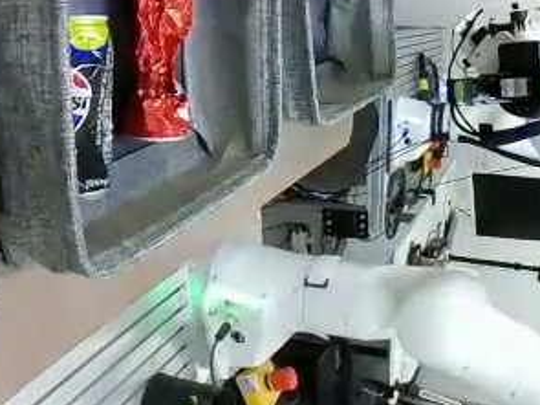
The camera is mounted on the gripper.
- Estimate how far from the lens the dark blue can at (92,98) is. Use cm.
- Roughly 39.1 cm.
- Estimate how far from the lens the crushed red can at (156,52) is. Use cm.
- Roughly 46.6 cm.
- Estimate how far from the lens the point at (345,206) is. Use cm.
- Roughly 206.5 cm.
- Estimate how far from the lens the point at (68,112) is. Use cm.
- Roughly 32.4 cm.
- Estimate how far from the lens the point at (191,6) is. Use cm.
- Roughly 48.7 cm.
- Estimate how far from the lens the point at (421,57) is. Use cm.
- Roughly 231.9 cm.
